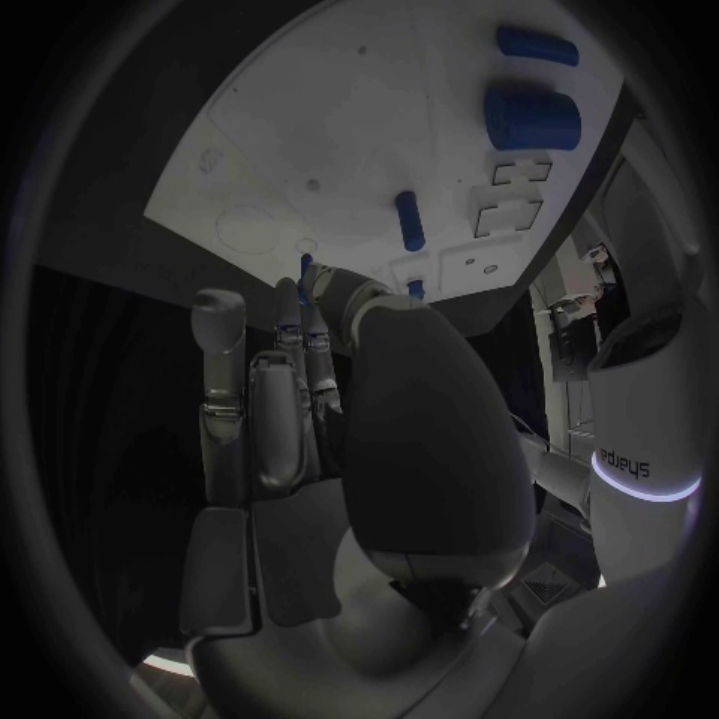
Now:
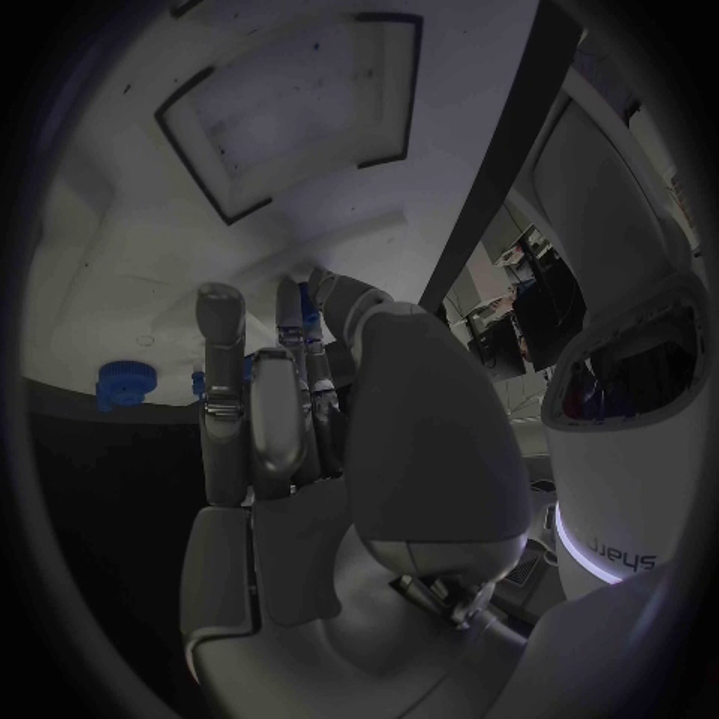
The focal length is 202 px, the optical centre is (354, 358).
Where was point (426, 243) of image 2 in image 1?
[527, 250]
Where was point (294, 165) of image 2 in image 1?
[497, 227]
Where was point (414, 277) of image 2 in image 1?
[517, 266]
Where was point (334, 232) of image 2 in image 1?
[492, 242]
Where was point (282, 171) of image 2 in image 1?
[494, 228]
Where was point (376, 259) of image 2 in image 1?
[504, 255]
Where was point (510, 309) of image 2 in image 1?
[593, 309]
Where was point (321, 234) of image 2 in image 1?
[487, 241]
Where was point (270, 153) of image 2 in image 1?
[494, 224]
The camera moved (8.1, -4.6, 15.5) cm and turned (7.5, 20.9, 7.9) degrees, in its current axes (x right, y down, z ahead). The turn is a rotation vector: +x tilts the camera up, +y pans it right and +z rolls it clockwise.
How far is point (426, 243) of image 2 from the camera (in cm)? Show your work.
In image 1: (527, 250)
Lens distortion: too large to triangulate
Estimated depth ≈ 14.2 cm
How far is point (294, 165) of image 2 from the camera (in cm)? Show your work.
In image 1: (497, 227)
Lens distortion: too large to triangulate
Estimated depth ≈ 5.1 cm
